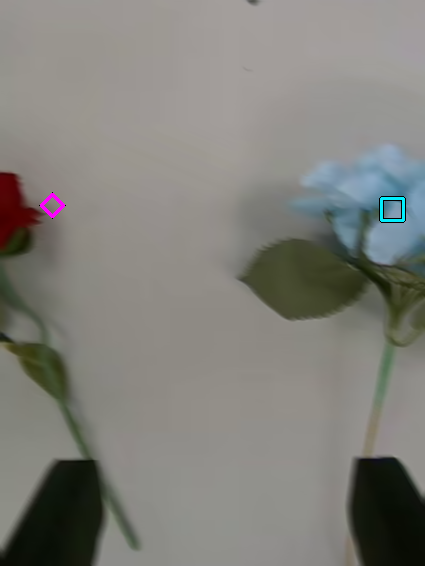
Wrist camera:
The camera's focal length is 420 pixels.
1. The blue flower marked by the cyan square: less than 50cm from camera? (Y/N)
Y
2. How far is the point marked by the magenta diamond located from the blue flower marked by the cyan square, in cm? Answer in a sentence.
Going straight from the point marked by the magenta diamond to the blue flower marked by the cyan square covers 24.3cm.
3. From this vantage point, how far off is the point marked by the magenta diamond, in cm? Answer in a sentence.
The point marked by the magenta diamond is at a depth of 32.3cm.
